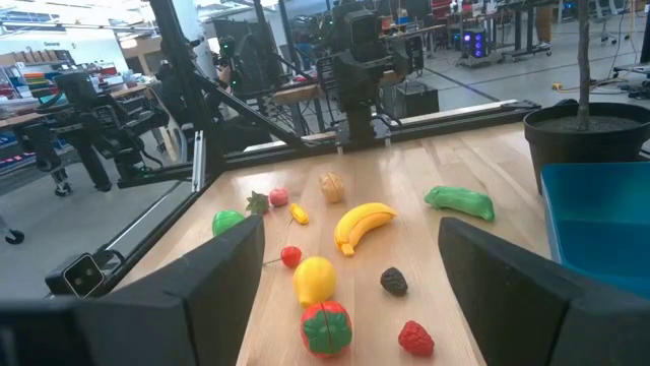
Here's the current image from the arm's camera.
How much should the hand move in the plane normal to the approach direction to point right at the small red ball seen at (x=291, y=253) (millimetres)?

49 millimetres to the left, 162 millimetres down

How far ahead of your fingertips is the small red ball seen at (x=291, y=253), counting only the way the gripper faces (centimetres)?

24.2 centimetres

